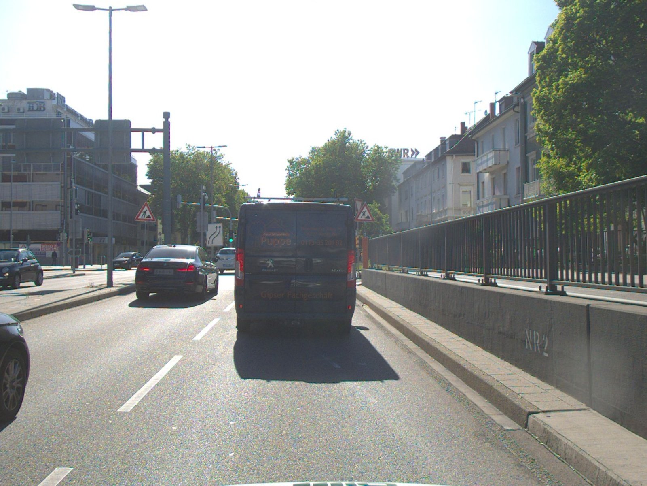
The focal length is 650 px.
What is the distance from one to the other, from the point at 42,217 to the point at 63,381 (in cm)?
7693

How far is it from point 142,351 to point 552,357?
5.54m

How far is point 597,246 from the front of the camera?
6.29 meters

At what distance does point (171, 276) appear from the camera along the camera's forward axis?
16.5 meters

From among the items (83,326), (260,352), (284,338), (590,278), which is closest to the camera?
(590,278)

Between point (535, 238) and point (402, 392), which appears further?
point (535, 238)

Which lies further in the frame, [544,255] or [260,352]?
[260,352]

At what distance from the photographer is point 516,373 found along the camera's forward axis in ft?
22.9

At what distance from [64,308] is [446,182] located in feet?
201

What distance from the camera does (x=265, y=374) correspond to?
7675 millimetres

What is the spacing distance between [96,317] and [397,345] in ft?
21.8

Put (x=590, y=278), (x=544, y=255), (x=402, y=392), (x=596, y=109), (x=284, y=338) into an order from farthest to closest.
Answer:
(x=596, y=109)
(x=284, y=338)
(x=544, y=255)
(x=402, y=392)
(x=590, y=278)

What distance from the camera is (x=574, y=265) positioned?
6.79 metres

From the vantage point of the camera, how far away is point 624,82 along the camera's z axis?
21.6 m

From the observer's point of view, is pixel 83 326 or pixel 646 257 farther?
pixel 83 326

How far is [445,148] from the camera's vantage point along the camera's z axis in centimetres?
7994

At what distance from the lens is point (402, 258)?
56.4 ft

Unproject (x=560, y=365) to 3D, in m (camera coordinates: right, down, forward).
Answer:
(2.26, 1.11, 6.29)

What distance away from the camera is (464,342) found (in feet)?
30.2

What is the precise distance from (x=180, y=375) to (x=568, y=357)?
4.33 m

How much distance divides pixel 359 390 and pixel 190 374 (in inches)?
81.3

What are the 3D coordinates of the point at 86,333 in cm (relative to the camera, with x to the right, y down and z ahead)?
(-398, 145, 1088)

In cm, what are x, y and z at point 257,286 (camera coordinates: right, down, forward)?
(-107, 67, 1050)
